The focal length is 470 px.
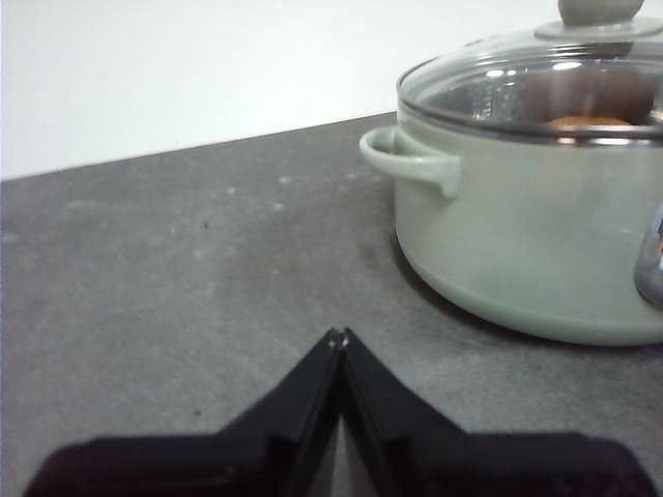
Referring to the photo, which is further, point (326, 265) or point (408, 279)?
point (326, 265)

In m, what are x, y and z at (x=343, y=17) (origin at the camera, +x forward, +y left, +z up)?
(0.693, -0.006, 0.341)

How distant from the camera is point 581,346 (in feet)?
0.94

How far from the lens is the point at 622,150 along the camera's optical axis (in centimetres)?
20.7

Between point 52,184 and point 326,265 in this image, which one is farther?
point 52,184

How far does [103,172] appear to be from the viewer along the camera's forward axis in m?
0.66

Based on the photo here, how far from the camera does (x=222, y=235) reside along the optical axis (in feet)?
1.52

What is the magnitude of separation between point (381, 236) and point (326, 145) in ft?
0.90

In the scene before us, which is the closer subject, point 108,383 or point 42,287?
point 108,383

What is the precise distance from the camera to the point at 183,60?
669mm

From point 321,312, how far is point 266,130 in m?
0.48

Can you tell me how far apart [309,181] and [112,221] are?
0.22 metres

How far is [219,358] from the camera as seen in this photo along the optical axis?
12.38 inches

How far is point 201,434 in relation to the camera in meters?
0.26

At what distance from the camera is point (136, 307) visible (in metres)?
0.38

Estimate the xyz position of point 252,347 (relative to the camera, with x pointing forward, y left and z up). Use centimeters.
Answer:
(32.0, 5.9, -6.7)

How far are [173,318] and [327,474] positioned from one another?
276 mm
